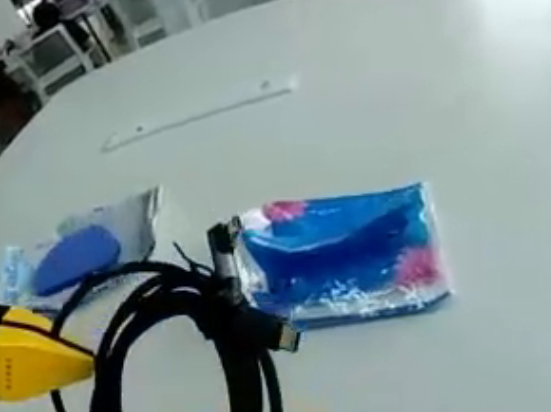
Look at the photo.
* **pixel (190, 295) z distance from camera:** 149 mm
* **measured depth of pixel (25, 181):** 622 mm
* **pixel (228, 280) range from camera:** 142 mm
* **pixel (306, 71) observed depth:** 542 mm
